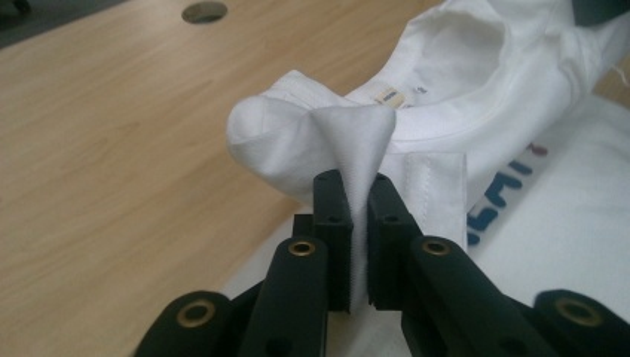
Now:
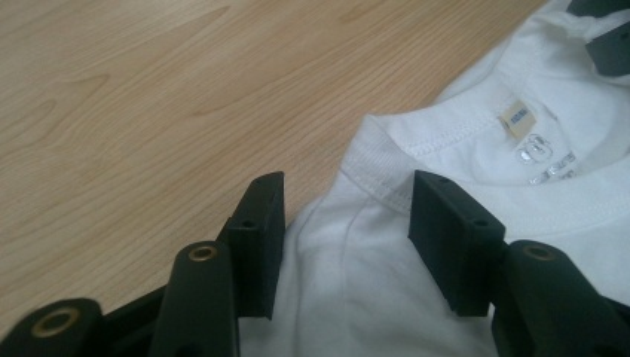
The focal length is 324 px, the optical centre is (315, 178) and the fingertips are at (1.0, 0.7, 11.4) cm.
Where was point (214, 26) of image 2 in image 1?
[204, 91]
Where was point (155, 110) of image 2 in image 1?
[166, 142]
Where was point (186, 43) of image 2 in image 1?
[186, 103]
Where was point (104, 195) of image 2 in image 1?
[137, 189]
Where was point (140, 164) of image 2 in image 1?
[157, 172]
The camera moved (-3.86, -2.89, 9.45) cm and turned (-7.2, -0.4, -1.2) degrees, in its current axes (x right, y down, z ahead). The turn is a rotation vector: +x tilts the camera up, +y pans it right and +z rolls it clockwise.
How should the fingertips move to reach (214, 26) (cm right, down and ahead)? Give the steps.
Same point in image 1: (204, 91)
Lens distortion: small, but there's too little parallax to triangulate reliably
Estimated depth ≈ 17.0 cm
Right of the camera = (x - centre x) · depth / focal length = (214 - 315) · 17.0 / 324 = -5.3 cm
Down from the camera = (y - centre y) · depth / focal length = (26 - 178) · 17.0 / 324 = -8.0 cm
From the fingertips = (right, down, depth) - fingertips = (-5.3, -8.0, 17.0) - (1.0, 0.7, 11.4) = (-6.3, -8.7, 5.6) cm
Between the fingers? no
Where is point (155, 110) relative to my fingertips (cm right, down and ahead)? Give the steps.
Same point in image 1: (166, 142)
Lens distortion: small, but there's too little parallax to triangulate reliably
Estimated depth ≈ 14.4 cm
Right of the camera = (x - centre x) · depth / focal length = (155 - 315) · 14.4 / 324 = -7.1 cm
Down from the camera = (y - centre y) · depth / focal length = (110 - 178) · 14.4 / 324 = -3.0 cm
From the fingertips = (right, down, depth) - fingertips = (-7.1, -3.0, 14.4) - (1.0, 0.7, 11.4) = (-8.1, -3.7, 3.0) cm
Between the fingers? no
